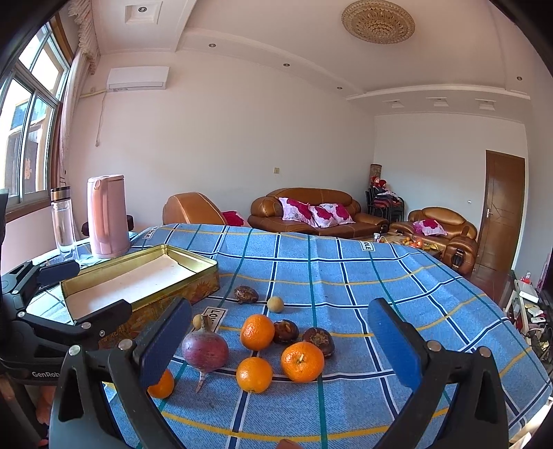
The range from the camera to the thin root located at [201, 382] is 176 mm.
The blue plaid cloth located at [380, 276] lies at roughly 425 mm from the camera.
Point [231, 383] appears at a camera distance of 184 mm.
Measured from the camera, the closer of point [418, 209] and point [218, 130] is point [218, 130].
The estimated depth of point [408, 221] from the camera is 3415 mm.
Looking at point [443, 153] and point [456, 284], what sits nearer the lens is point [456, 284].
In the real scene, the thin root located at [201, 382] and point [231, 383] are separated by 32 mm, point to point.
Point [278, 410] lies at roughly 154 mm from the camera.
